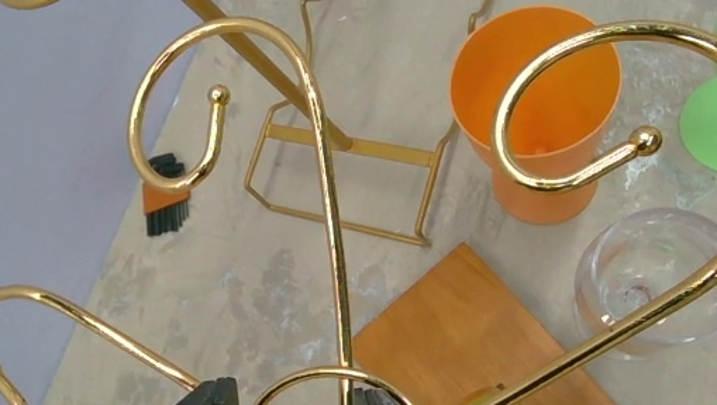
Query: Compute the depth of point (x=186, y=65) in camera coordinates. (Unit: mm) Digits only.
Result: 594
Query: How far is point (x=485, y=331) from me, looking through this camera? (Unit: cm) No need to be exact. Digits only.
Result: 43
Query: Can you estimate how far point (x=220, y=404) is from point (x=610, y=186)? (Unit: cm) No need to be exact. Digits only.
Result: 39
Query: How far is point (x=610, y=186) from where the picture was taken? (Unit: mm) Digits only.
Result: 448
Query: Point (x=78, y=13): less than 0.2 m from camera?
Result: no
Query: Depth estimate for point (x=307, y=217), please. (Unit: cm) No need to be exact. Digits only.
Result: 51
